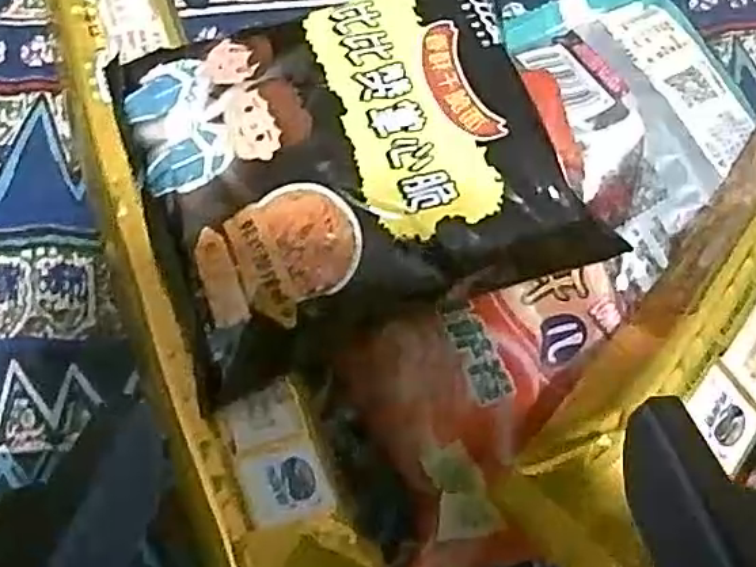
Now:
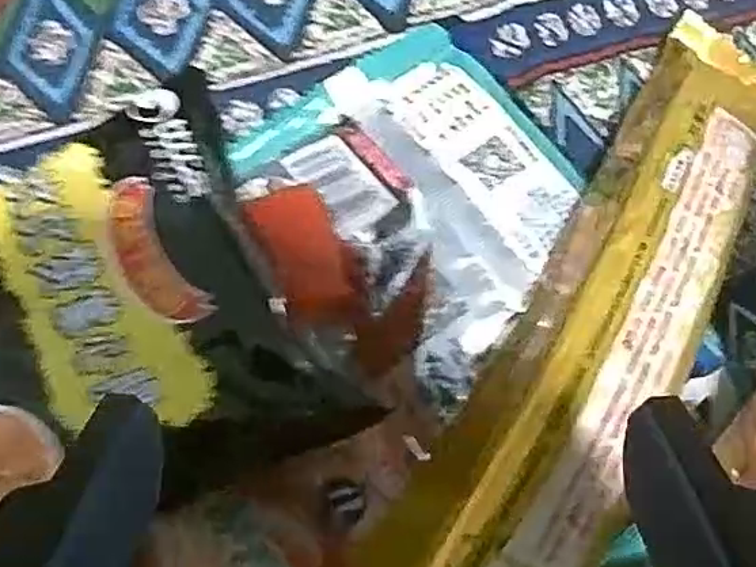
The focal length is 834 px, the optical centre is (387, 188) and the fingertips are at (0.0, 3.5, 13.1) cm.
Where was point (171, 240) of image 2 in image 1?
[474, 73]
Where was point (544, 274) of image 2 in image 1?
[729, 180]
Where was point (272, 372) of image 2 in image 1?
[537, 199]
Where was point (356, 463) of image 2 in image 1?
[581, 299]
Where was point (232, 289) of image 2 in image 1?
[521, 121]
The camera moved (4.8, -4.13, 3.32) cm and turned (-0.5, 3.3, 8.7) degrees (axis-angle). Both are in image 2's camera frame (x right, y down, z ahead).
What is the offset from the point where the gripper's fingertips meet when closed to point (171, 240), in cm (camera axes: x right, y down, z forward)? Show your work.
Same point in image 1: (474, 73)
Lens distortion: small
With the camera's turn undone = (474, 73) rotated by (0.5, -3.3, -8.7) degrees = (407, 58)
Disparity in x = 407 - 171 = 236 px
Pixels from centre = 407 - 387 = 20 px
Depth = (focal length * move right - pixels from centre * move ahead) / disparity = (834 * 4.8 - 20 * 3.32) / 236 = (4003.2 - 66.4) / 236 = 3936.8 / 236 = 16.7 cm
Right of the camera = (x - centre x) * depth / focal length = (171 - 387) * 16.7 / 834 = -4.3 cm
Down from the camera = (y - centre y) * depth / focal length = (240 - 188) * 16.7 / 834 = 1.0 cm
From the fingertips = (right, down, depth) - fingertips = (-4.3, 1.0, 16.7) - (0.0, 3.5, 13.1) = (-4.3, -2.5, 3.6) cm
Would closing now pinch that exact spot? no
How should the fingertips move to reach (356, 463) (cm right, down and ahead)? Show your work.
Same point in image 1: (581, 299)
Lens distortion: small
With the camera's turn undone = (581, 299) rotated by (0.5, -3.3, -8.7) degrees = (545, 264)
Disparity in y = 264 - 463 = -199 px
Pixels from centre = 264 - 188 = 76 px
Depth = (focal length * move down - pixels from centre * move ahead) / disparity = (834 * (-4.13) - 76 * 3.32) / (-199) = (-3444.42 - 252.32) / (-199) = -3696.74 / (-199) = 18.6 cm
Right of the camera ~ -0.7 cm
Down from the camera ~ 6.3 cm
From the fingertips = (right, down, depth) - fingertips = (-0.7, 6.3, 18.6) - (0.0, 3.5, 13.1) = (-0.7, 2.8, 5.5) cm
Would closing now pinch that exact spot? no
